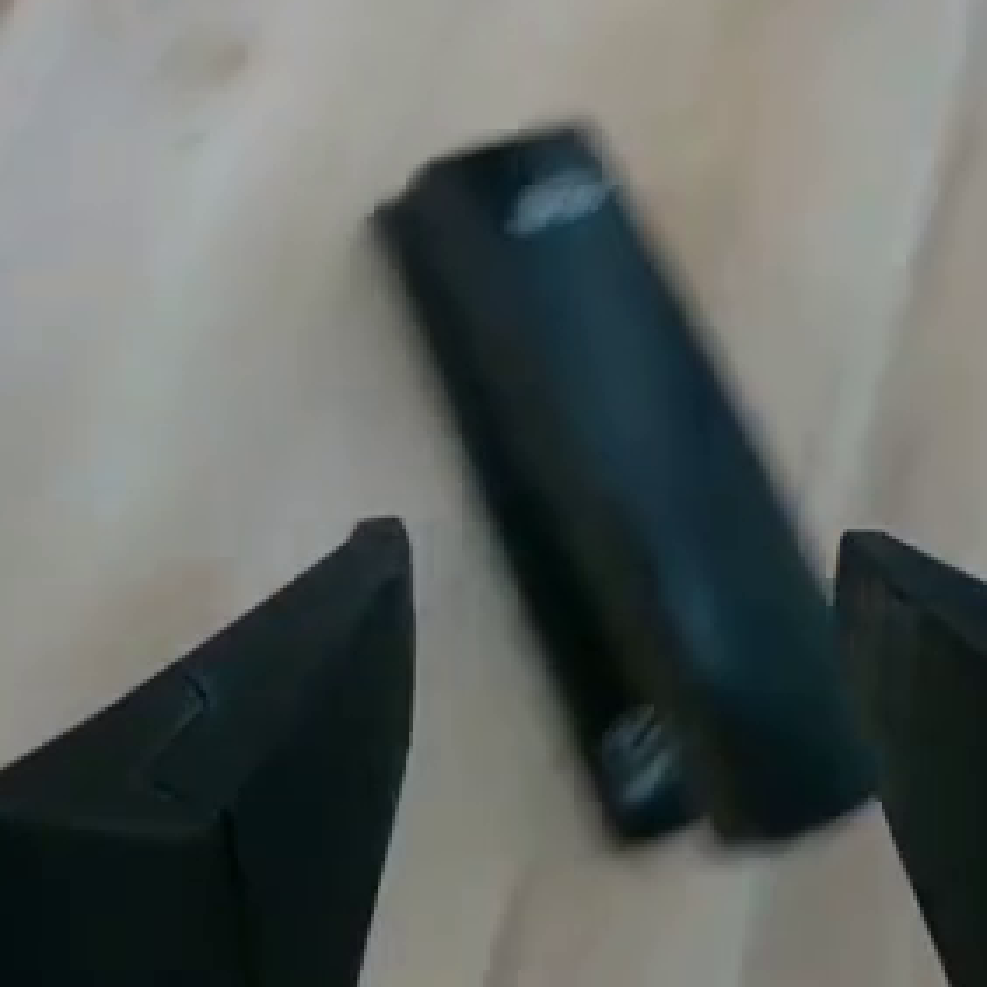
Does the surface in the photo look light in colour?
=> Yes, it is light.
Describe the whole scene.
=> A long, dark object that looks like a stapler lies at an angle on a pale, streaked surface that resembles wood. Two black gripper fingers come in from the lower left and lower right, on either side of its lower end.
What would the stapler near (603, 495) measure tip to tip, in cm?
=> 10.3 cm
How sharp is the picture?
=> The picture is blurry, with soft edges and little fine detail.
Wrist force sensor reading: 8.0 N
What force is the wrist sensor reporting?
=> The wrist sensor is reporting 8.0 N.
